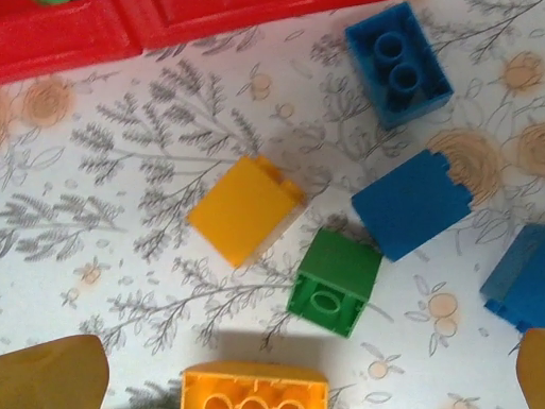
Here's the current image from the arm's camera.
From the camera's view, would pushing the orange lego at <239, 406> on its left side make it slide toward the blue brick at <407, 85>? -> yes
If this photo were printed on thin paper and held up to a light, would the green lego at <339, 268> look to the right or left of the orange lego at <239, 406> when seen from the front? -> right
